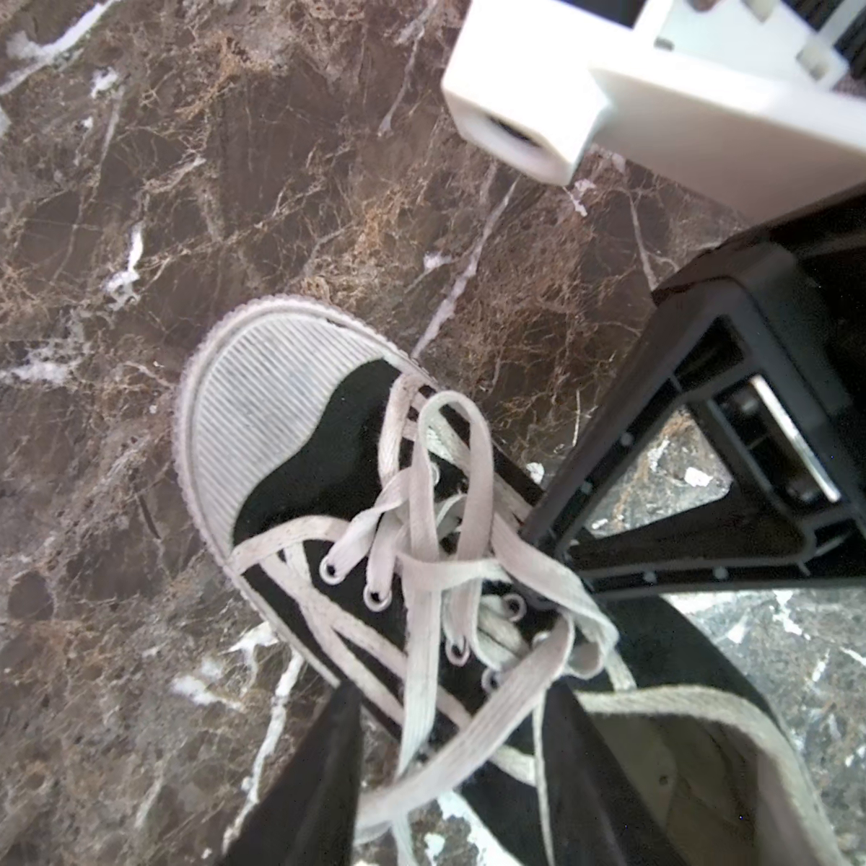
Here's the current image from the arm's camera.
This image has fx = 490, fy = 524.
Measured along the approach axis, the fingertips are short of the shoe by 6.7 cm.
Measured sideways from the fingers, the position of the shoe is 2.7 cm left.
